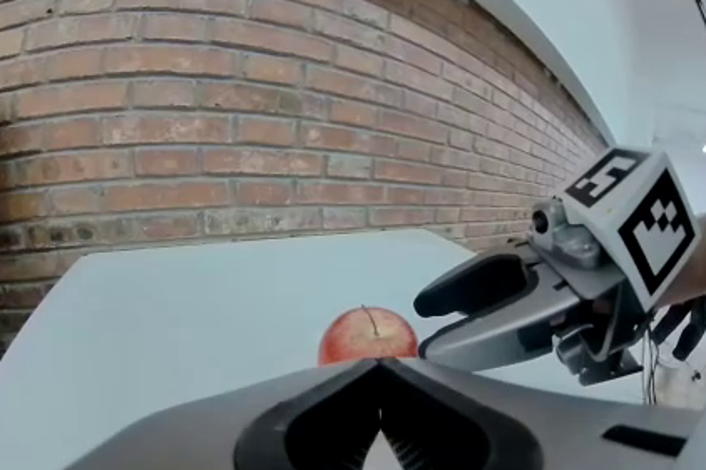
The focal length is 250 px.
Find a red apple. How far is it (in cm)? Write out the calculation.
Location: (365, 332)
Edges: (321, 338), (411, 329)
Span in the image = sqrt((411 - 321)**2 + (338 - 329)**2) = 90 px
Actual span ~ 6.8 cm
Distance = focal length * actual span / span in the image = 250 * 6.8 / 90 = 18.9 cm
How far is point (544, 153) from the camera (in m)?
1.068
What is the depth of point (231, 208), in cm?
44.8
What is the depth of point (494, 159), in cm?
84.8
